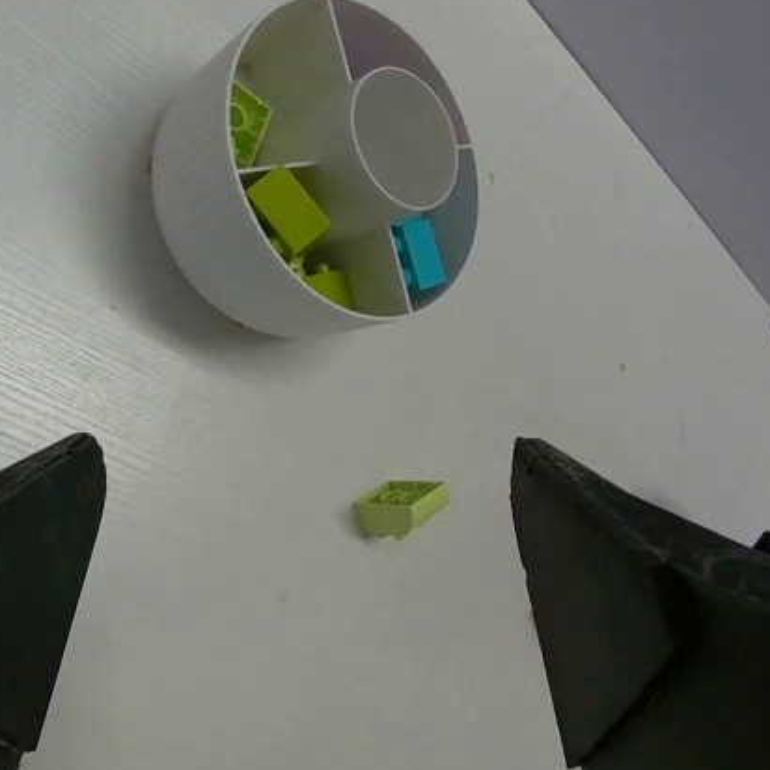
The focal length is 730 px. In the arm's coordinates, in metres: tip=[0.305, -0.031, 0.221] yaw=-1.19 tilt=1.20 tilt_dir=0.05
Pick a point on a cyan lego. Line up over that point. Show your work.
Cyan lego: pixel (420, 256)
Going straight down, the gripper lands at: (2, 480)
Error right in the image ~ 0.154 m
Error up in the image ~ 0.108 m
Image right, in the arm's axes = (cos(yaw), sin(yaw)) = (cos(-1.19), sin(-1.19)) = (0.372, -0.928)
Image up, in the arm's axes = (-sin(yaw), cos(yaw)) = (0.928, 0.372)
Move = error right * image right + error up * image up = 0.154 * (0.372, -0.928) + 0.108 * (0.928, 0.372) = (0.158, -0.103) m
Target = tip + move = (0.305, -0.031) + (0.158, -0.103) = (0.463, -0.134) m
Distance to move = sqrt(0.158**2 + (-0.103)**2) = 0.189 m
Lined up before moving (within 0.02 m)? 0.189 >= 0.02, so no
